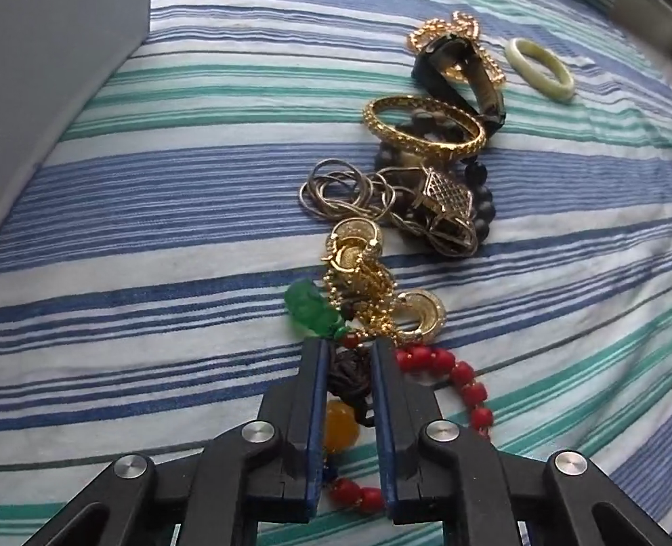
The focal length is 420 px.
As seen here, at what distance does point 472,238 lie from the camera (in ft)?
0.572

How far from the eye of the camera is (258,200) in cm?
17.7

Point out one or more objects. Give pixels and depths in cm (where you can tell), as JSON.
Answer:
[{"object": "amber bead", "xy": [341, 426], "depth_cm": 13.0}, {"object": "gold bangle", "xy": [424, 124]}, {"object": "red bead bracelet", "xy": [468, 385]}, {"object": "green pendant", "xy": [309, 314], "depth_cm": 14.7}]

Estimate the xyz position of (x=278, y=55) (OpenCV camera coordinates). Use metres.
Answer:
(-0.036, -0.132, 0.229)

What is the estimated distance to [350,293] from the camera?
0.158 metres

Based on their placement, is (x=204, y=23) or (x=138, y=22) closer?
(x=138, y=22)

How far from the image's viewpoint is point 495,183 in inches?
8.93

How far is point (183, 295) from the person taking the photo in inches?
5.86

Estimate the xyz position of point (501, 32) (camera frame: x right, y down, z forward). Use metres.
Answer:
(0.168, -0.241, 0.348)

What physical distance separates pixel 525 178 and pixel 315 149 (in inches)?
5.31

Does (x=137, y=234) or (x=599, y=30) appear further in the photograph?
(x=599, y=30)

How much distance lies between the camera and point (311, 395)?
0.096 metres

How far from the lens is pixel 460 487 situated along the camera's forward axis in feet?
0.214

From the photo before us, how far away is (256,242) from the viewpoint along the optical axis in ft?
0.549

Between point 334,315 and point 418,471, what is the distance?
3.16 inches

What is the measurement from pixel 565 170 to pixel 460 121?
97mm

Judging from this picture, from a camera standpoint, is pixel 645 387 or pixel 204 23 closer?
pixel 645 387

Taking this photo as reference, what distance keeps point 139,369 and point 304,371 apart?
0.066 meters
